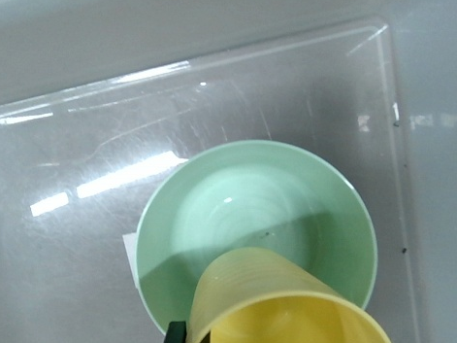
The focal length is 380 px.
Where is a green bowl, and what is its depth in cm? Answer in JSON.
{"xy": [265, 193], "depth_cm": 22.3}
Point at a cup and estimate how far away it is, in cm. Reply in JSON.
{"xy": [274, 320], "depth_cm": 21.8}
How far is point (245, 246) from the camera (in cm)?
23.0
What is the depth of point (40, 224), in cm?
23.9
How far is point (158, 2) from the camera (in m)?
0.14
